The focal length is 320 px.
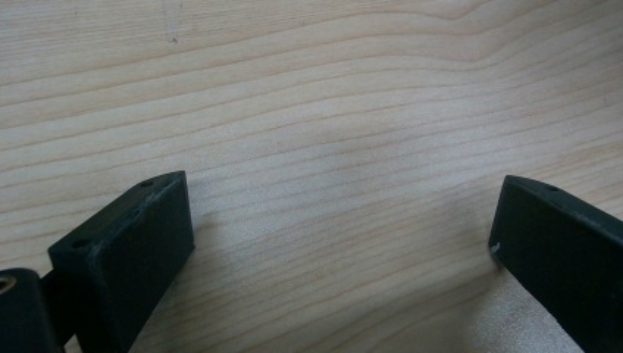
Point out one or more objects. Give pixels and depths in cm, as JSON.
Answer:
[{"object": "table", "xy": [331, 111], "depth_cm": 11.5}]

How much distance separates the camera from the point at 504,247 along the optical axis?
8.7 centimetres

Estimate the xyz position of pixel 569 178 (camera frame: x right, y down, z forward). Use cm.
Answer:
(8.8, 0.1, 10.6)

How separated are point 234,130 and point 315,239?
0.155 feet

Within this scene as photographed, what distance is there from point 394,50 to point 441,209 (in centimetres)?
6.6

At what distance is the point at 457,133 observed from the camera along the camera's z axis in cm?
11.2

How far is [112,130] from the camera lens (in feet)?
0.36

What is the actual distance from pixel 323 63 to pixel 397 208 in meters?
0.06

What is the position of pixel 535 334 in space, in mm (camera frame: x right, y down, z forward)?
(63, 45, 89)

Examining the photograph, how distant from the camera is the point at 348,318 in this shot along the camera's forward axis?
8.9 cm

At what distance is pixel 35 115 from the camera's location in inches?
4.44

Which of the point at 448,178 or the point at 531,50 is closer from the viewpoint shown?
the point at 448,178

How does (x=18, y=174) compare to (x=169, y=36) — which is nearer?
(x=18, y=174)

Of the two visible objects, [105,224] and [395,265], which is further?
[395,265]

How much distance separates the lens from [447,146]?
0.361 feet

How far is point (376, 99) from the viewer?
11.7 cm

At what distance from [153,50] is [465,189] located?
12.7 cm

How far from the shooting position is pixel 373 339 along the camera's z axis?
8.7 centimetres
